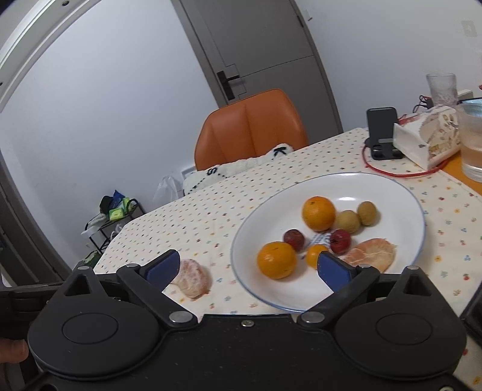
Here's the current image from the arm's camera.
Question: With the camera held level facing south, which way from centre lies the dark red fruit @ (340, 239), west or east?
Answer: west

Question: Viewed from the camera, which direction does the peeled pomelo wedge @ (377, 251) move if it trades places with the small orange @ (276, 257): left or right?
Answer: left

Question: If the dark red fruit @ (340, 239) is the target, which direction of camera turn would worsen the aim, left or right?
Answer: left

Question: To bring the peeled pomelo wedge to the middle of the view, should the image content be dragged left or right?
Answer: left

